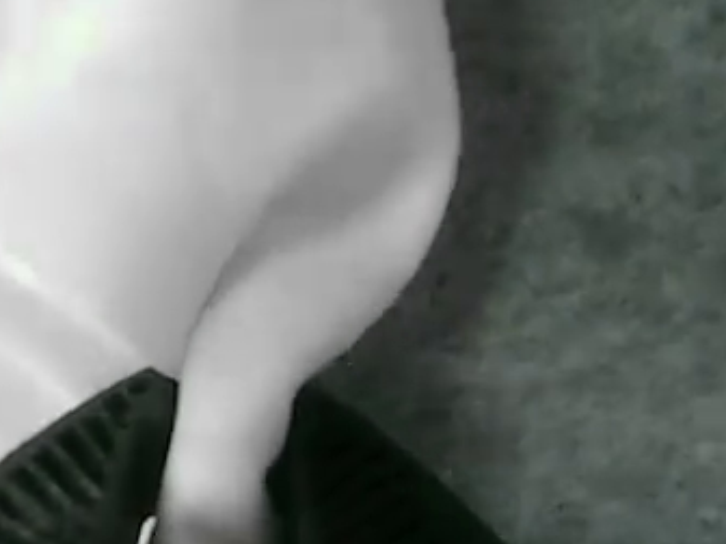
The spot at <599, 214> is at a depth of 122 mm.
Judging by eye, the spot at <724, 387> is 127 mm from the camera.
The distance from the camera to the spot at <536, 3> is 115 mm.
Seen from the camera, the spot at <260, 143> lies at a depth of 116 mm.
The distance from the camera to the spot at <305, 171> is 117 mm.
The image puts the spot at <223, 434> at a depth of 118 mm.
